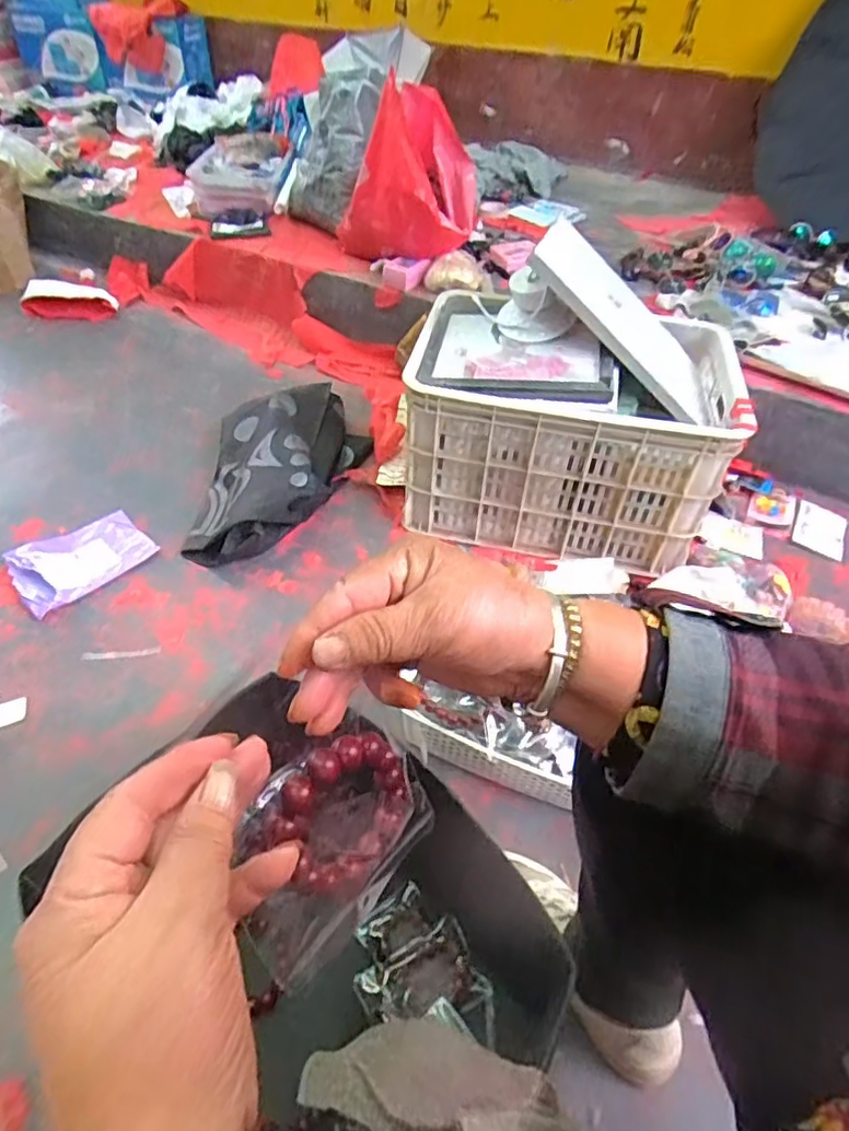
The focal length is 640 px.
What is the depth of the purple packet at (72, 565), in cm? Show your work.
Endpoints: (18, 597), (144, 533)
Real size ≈ 23.3 cm
Size in the image = √((144 − 18)² + (597 − 533)²) = 141 px
Depth = focal length × real size ÷ size in the image = 640 × 23.3 ÷ 141 = 105.8 cm
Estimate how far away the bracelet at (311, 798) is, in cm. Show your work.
Endpoints: (272, 846), (391, 745)
Real size ≈ 7.3 cm
Size in the image = √((391 − 272)² + (846 − 745)²) = 156 px
Depth = focal length × real size ÷ size in the image = 640 × 7.3 ÷ 156 = 29.9 cm
